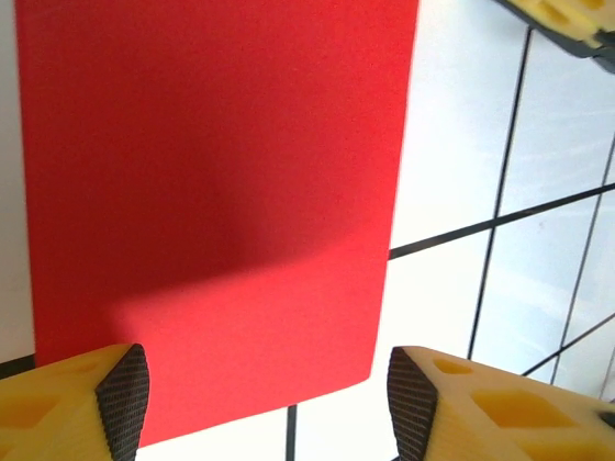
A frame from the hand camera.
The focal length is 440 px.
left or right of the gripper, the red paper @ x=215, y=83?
Left
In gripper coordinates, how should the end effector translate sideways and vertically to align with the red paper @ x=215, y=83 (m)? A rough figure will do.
0.01 m to the left, 0.05 m up
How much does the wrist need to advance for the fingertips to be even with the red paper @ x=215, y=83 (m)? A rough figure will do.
0.03 m
